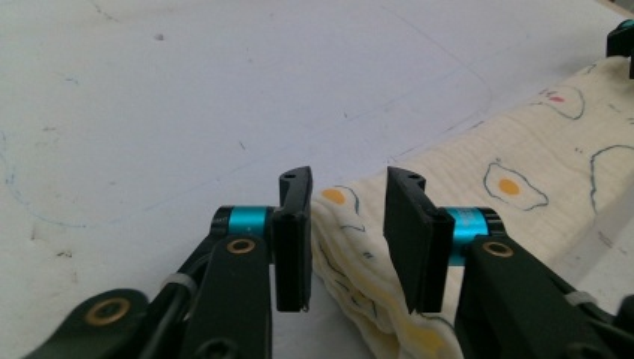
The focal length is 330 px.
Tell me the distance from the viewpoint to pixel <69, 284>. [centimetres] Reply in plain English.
From the lens, pixel <69, 284> is about 11.5 centimetres away.
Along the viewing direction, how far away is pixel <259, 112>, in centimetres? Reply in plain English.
In this image, the depth of pixel <259, 112> is roughly 18.3 centimetres.
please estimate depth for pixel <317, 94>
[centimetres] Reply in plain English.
From where the picture was taken, pixel <317, 94> is about 20.2 centimetres away.
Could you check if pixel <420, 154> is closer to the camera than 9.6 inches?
Yep
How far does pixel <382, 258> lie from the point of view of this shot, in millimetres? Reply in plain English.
The camera sees pixel <382, 258> at a depth of 96 millimetres.
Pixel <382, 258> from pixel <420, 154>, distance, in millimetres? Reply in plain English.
Pixel <420, 154> lies at a distance from pixel <382, 258> of about 81 millimetres.
